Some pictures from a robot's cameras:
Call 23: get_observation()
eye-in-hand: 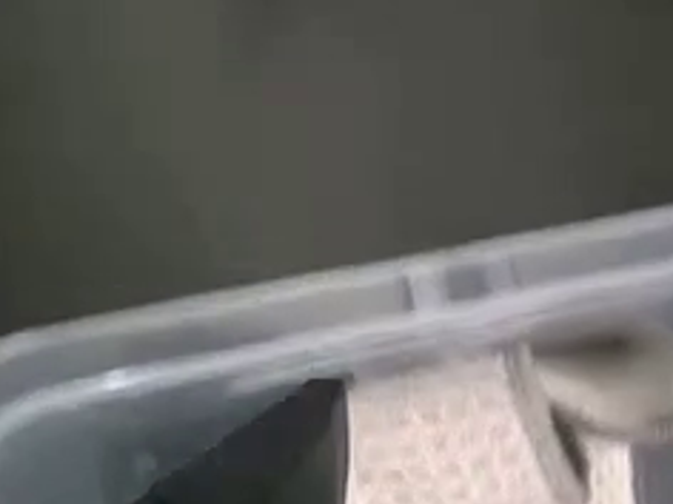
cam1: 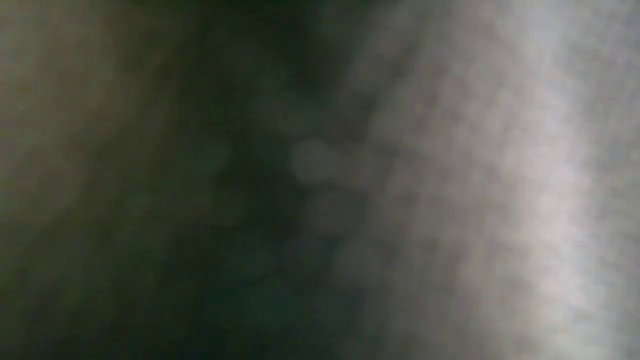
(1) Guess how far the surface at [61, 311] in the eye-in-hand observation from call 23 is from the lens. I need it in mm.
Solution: 302 millimeters
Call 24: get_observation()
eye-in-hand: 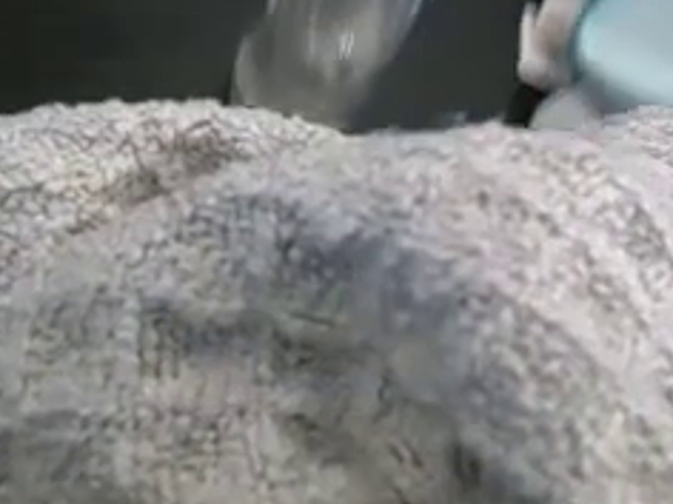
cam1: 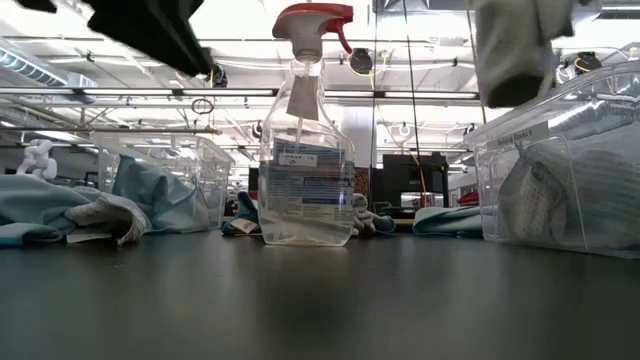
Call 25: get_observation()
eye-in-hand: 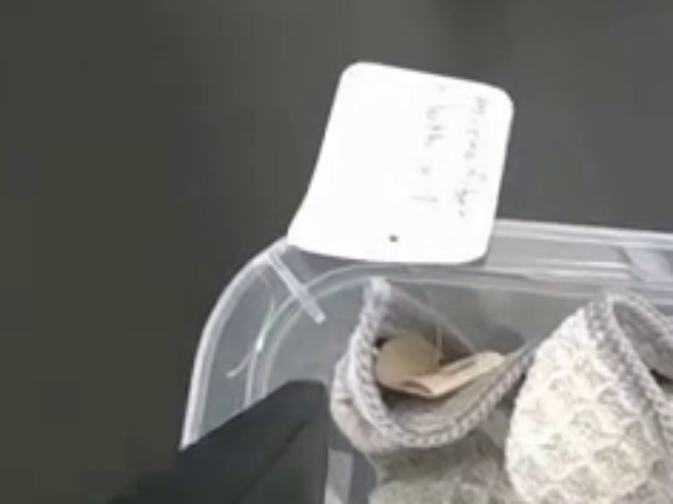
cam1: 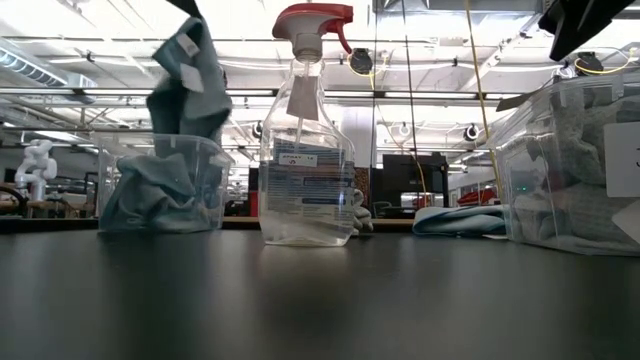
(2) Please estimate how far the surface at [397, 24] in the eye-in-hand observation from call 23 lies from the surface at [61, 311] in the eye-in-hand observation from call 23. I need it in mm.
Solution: 151 millimeters
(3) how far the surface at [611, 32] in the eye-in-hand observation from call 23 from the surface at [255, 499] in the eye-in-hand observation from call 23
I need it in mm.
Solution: 312 millimeters
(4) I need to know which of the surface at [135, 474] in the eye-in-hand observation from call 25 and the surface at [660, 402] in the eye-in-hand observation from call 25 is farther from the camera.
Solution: the surface at [135, 474] in the eye-in-hand observation from call 25
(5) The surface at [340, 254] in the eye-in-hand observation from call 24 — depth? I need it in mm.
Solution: 72 millimeters
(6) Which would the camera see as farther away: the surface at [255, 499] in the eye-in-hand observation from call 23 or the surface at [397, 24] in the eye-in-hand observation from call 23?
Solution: the surface at [397, 24] in the eye-in-hand observation from call 23
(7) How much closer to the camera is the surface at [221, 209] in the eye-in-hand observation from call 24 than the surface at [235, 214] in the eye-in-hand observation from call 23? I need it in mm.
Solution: 237 millimeters
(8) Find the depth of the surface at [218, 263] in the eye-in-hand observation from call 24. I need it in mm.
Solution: 76 millimeters
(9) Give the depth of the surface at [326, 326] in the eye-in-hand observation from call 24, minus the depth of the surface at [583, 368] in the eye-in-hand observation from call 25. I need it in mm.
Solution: -75 millimeters
